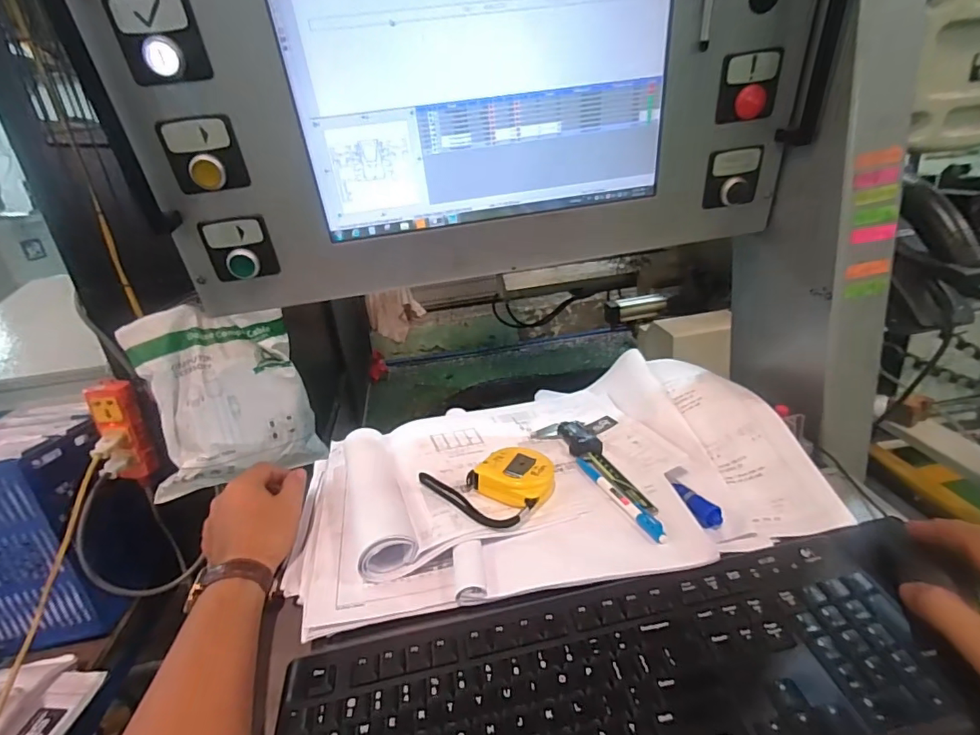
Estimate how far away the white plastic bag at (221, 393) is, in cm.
70.3
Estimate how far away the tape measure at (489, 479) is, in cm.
48.9
